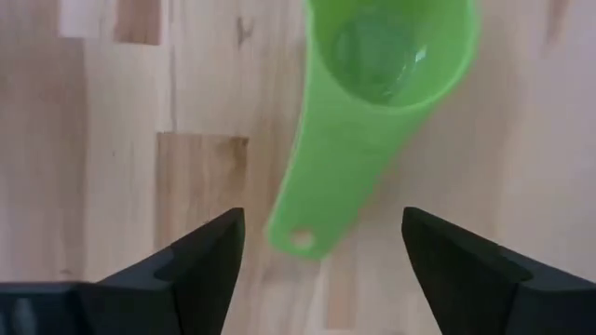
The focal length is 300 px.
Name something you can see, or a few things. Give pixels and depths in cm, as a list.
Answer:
- green measuring cup (373, 111): 10.6 cm

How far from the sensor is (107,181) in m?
0.145

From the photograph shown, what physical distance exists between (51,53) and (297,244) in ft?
0.472

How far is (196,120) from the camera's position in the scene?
0.477ft

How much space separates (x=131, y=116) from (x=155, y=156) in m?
0.022

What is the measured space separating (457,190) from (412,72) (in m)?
0.067

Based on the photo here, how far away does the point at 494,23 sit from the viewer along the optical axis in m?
0.152

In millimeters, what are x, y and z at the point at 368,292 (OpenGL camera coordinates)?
(36, -65, -160)

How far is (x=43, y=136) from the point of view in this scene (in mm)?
141

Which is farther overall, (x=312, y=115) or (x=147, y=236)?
(x=147, y=236)

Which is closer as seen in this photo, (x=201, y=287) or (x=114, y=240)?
(x=201, y=287)

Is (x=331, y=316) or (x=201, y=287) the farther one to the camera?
(x=331, y=316)

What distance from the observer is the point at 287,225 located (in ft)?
0.440

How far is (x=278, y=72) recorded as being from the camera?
14.6cm

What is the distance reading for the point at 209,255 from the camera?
0.073 metres

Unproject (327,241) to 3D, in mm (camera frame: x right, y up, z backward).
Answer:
(13, -33, -139)

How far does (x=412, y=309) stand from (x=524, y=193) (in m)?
0.088

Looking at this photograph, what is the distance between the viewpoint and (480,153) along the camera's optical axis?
0.158 meters
